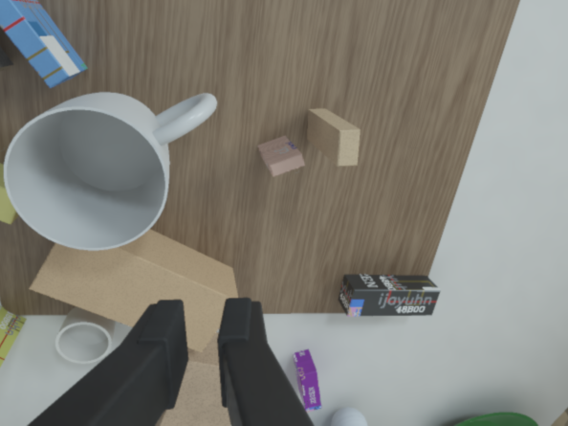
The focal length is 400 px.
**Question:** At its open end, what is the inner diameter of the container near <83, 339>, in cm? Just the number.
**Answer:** 3.8

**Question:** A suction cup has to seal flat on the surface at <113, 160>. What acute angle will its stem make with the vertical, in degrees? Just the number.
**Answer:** 0

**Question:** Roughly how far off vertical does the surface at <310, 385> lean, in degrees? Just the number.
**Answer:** 90

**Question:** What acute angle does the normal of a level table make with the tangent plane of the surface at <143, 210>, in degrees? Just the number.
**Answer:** 2

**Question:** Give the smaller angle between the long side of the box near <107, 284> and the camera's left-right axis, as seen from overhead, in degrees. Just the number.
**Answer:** 35

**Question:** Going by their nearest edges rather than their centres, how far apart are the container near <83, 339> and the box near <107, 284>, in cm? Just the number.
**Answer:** 2.7

